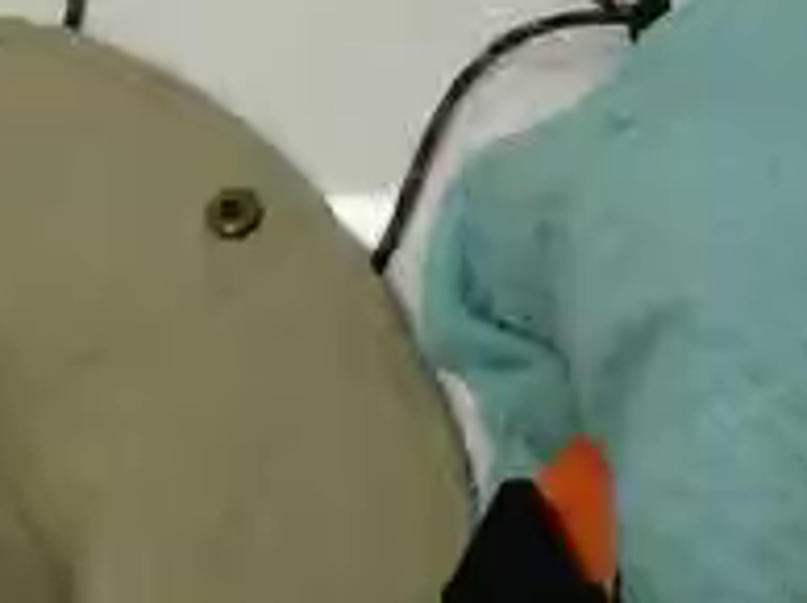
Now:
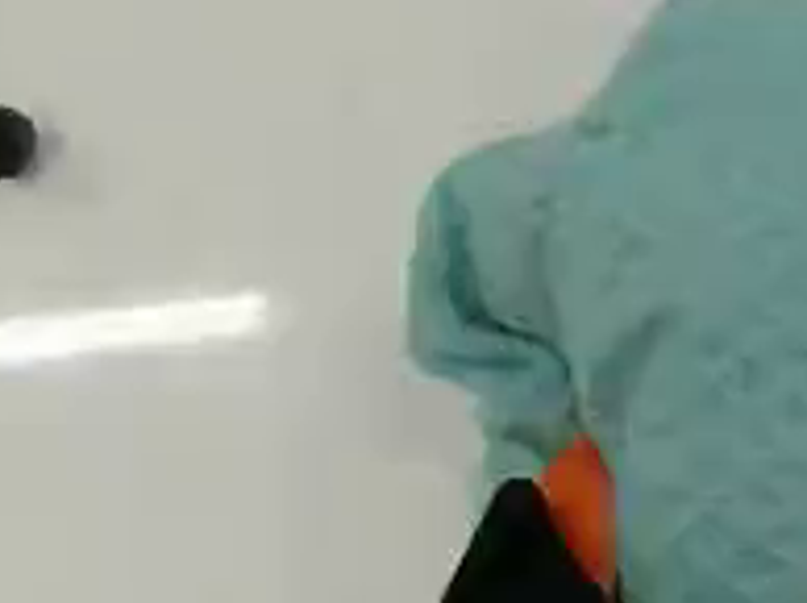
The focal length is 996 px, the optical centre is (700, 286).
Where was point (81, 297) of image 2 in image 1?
hidden
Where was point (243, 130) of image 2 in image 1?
out of view
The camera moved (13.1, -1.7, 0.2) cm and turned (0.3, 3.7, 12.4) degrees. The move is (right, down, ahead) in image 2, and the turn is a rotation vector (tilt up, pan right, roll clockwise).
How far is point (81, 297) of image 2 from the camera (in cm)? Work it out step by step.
Same point in image 1: hidden, so can't triangulate
Depth by eye ≈ 23.3 cm
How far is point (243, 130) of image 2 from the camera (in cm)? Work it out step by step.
Same point in image 1: out of view, so can't triangulate
Depth by eye ≈ 24.8 cm
